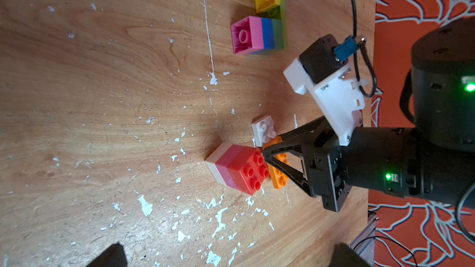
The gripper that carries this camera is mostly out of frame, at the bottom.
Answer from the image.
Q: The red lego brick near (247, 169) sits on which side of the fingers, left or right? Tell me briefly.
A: Right, that's it.
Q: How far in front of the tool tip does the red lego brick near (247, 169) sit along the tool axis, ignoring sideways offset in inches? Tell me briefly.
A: Looks like 3.8 inches.
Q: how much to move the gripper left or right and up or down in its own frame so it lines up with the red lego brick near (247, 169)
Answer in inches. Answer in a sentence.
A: Move the gripper 0.7 inches right and 1.0 inches down.
